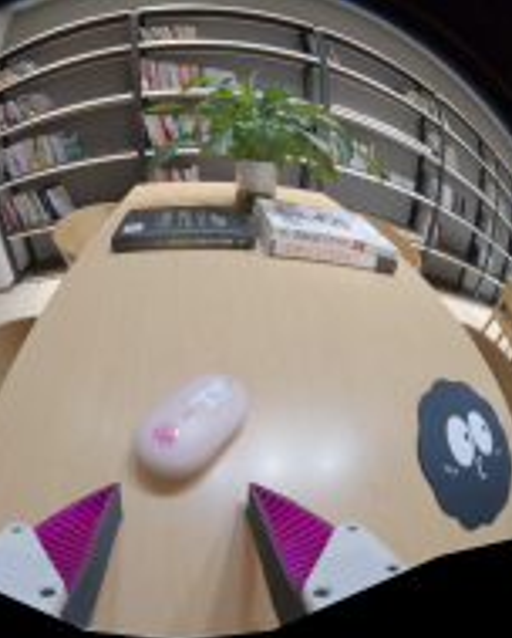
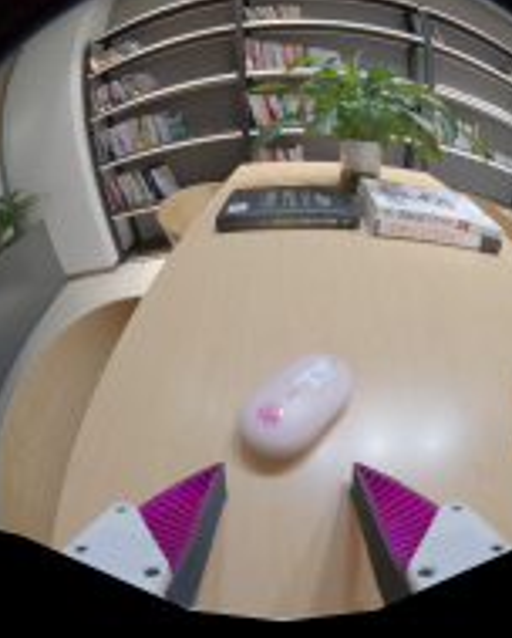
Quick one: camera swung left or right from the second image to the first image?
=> right
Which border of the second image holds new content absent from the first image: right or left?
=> left
